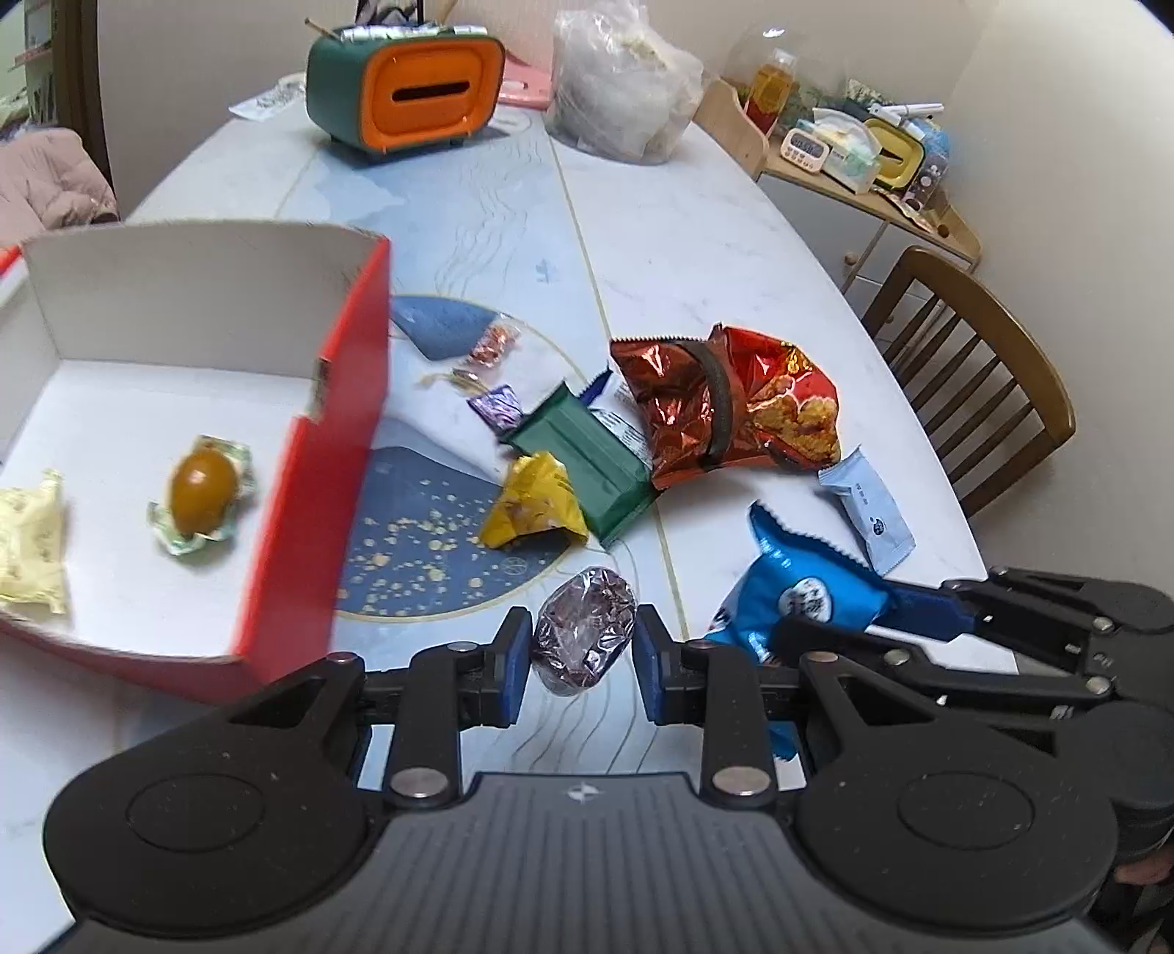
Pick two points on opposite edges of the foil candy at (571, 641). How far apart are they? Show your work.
Actual span ≈ 3.4 cm
Endpoints: (541, 679), (622, 579)
Span in pixels = √((622 - 541)² + (679 - 579)²) = 129 px
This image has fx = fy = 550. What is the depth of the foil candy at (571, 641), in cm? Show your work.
Distance = focal length × actual span / span in pixels = 550 × 3.4 / 129 = 14.5 cm
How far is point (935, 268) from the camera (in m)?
0.769
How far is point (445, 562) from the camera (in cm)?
26.5
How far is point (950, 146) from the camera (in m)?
0.835
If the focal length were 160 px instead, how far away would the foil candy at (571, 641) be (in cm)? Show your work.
Distance = focal length × actual span / span in pixels = 160 × 3.4 / 129 = 4.2 cm
